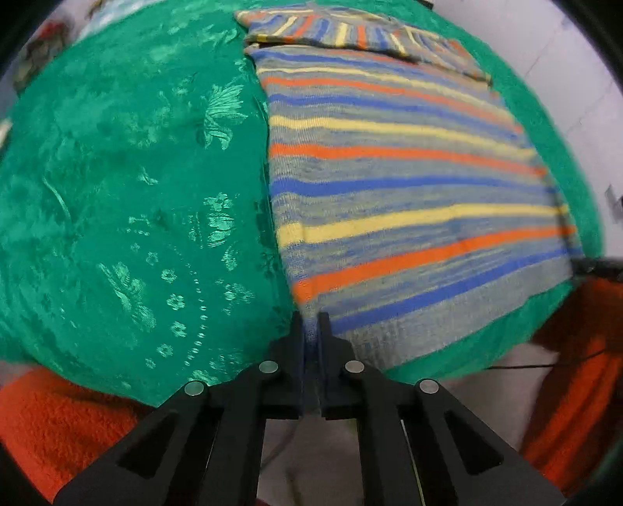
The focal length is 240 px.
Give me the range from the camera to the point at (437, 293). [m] Approx. 0.128m
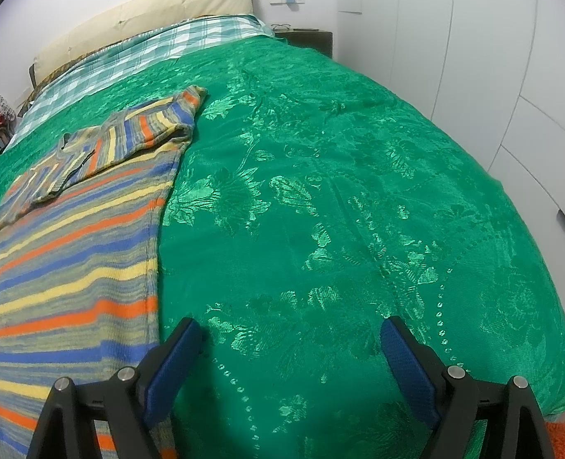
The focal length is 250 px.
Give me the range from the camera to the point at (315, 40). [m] Approx. 1.244m
